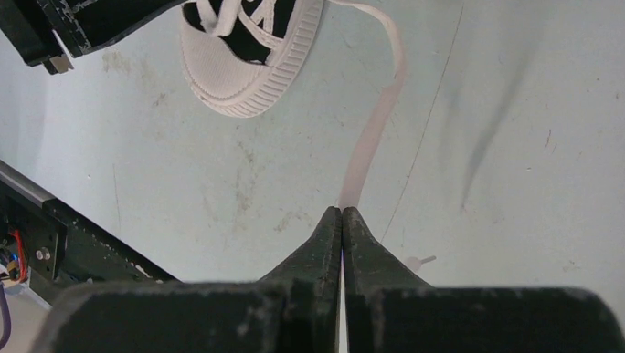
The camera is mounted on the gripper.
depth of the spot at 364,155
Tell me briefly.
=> Its depth is about 26.0 centimetres.
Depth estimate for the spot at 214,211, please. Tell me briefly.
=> Its depth is about 33.5 centimetres.
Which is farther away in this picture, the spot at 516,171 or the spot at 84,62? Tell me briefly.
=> My answer is the spot at 84,62.
